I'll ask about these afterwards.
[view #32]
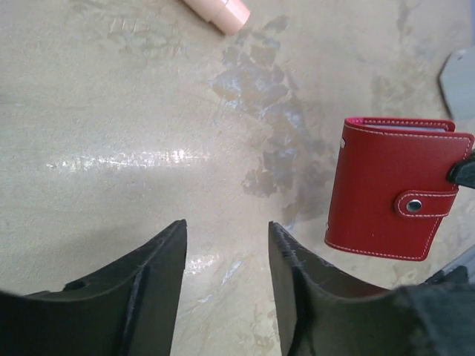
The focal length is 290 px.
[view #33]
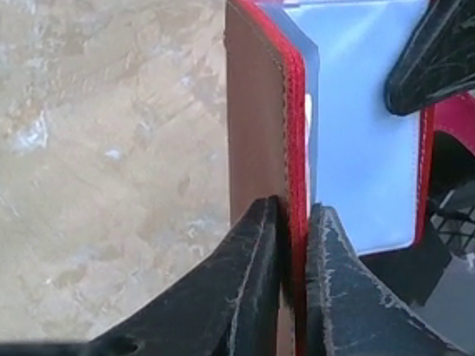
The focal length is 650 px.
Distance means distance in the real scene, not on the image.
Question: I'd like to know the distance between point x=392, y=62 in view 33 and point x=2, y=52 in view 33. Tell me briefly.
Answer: ~24 cm

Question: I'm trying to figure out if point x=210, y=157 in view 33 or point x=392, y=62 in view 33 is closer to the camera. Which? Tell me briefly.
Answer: Point x=392, y=62 in view 33.

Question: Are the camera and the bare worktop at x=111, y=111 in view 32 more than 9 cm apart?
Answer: yes

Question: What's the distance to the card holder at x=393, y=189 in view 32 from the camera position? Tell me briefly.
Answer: Estimated at 20 cm.

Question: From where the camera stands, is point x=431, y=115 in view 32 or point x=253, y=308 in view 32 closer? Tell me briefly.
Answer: Point x=253, y=308 in view 32, I think.

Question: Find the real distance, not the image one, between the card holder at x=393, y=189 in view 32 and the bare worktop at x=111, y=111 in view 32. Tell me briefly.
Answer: 20 cm or so.

